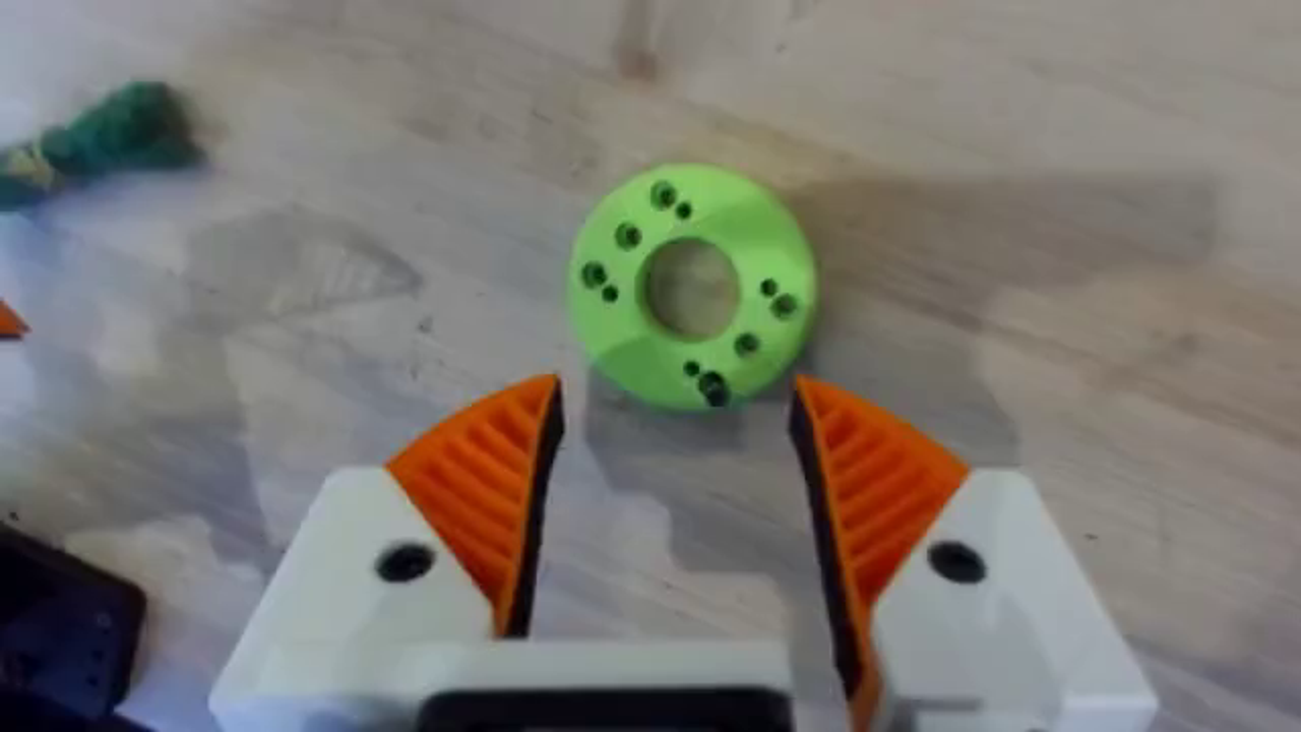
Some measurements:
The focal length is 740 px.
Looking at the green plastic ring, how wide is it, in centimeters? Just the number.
8.9
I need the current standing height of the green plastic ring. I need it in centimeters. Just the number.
1.8
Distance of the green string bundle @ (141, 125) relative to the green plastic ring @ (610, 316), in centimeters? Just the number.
20.7
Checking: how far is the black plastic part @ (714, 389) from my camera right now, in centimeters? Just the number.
27.3
